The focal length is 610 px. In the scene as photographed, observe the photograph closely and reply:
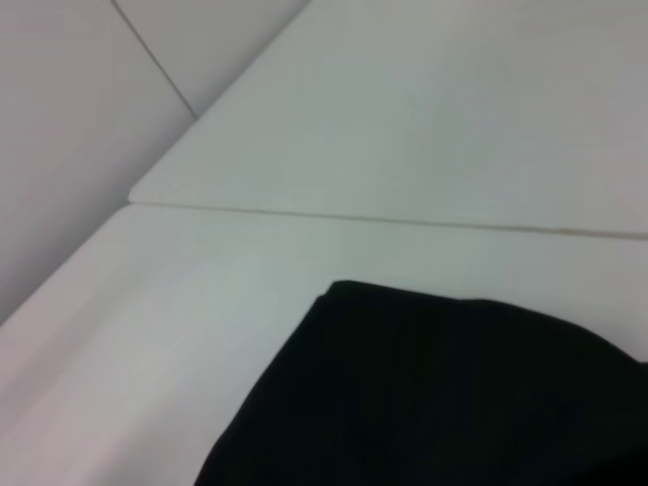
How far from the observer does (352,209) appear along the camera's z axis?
0.524m

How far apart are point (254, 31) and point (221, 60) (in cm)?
7.4

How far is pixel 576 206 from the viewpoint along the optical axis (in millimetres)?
402

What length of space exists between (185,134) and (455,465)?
66.3 cm

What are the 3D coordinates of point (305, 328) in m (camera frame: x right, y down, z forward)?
(-0.017, 0.057, 0.418)

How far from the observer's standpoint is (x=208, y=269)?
1.866ft

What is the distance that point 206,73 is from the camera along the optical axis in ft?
2.922

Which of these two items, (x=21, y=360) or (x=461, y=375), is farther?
(x=21, y=360)

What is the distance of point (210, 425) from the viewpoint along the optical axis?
41.9cm

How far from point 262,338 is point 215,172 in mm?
313

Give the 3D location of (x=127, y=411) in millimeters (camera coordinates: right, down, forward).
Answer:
(-156, 128, 475)

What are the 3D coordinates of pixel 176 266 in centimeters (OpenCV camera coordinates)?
(-15.1, 2.2, 60.4)

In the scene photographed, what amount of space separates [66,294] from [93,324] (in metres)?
0.101

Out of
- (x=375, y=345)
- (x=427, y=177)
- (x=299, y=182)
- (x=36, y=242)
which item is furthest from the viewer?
(x=36, y=242)

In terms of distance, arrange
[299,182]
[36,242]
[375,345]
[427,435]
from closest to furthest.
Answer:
1. [427,435]
2. [375,345]
3. [299,182]
4. [36,242]

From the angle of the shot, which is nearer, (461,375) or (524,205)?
(461,375)

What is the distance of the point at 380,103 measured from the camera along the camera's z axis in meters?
0.638

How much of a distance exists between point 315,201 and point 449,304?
215 mm

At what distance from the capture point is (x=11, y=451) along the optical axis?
515 millimetres

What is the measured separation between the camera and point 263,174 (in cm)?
65.3

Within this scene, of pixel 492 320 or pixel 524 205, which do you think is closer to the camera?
pixel 492 320

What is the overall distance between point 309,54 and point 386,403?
1.987 ft

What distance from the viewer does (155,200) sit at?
742 millimetres
